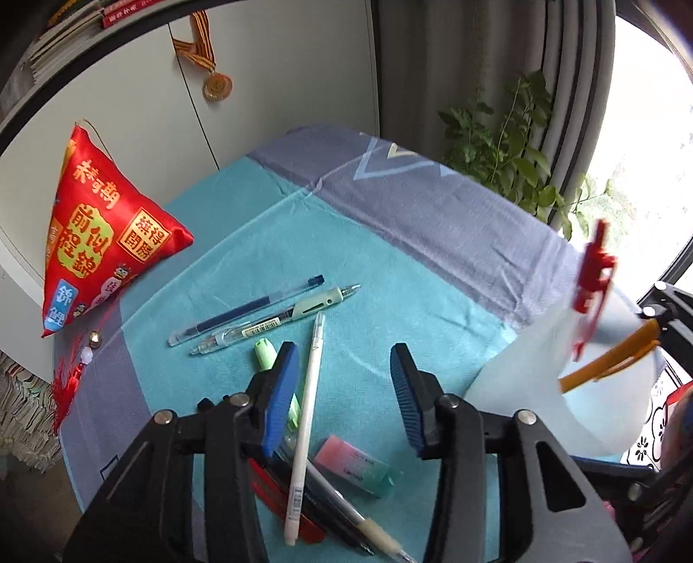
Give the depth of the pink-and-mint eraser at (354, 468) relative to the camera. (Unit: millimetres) Roughly 121 mm.
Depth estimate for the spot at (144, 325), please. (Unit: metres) Roughly 0.198 m.
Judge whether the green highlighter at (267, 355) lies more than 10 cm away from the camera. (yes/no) Yes.
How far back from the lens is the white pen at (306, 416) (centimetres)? Roughly 13.6 cm.
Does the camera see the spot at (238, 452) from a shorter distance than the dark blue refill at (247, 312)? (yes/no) Yes.
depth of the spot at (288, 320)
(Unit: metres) Roughly 0.189 m.
